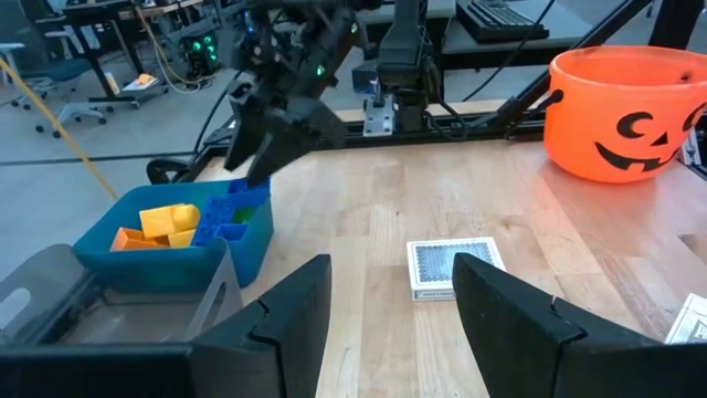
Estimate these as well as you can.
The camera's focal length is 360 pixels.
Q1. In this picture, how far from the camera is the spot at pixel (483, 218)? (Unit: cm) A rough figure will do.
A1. 43 centimetres

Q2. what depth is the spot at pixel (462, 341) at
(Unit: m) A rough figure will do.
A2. 0.30 metres

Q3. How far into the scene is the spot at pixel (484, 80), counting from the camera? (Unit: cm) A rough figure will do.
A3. 84 centimetres

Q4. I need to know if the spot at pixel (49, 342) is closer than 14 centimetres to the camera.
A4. No

